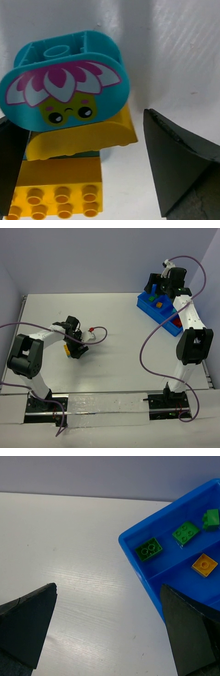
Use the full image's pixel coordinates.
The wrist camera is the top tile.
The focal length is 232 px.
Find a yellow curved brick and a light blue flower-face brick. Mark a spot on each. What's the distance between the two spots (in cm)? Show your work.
Yellow curved brick: at (84, 136), depth: about 11.1 cm
Light blue flower-face brick: at (64, 89), depth: about 9.4 cm
Offset across the image: about 2.4 cm
Depth offset = 11.1 - 9.4 = 1.7 cm
Distance = sqrt(offset across the image^2 + depth offset^2) = sqrt(2.4^2 + 1.7^2) = 2.9 cm
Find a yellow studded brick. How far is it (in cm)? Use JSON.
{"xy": [60, 194], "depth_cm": 12.9}
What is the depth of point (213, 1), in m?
0.117
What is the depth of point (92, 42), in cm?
11.4
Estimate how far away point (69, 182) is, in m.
0.132
